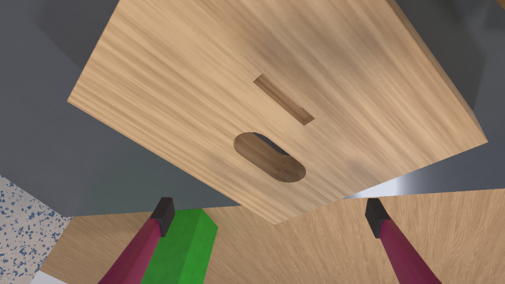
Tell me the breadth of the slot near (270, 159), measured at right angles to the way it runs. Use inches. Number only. 1.3
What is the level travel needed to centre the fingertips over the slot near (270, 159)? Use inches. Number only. 1.9
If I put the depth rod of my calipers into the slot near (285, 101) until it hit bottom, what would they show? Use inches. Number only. 0.3
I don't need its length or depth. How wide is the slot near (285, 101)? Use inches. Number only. 0.4
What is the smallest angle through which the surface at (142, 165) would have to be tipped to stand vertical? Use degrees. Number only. 90
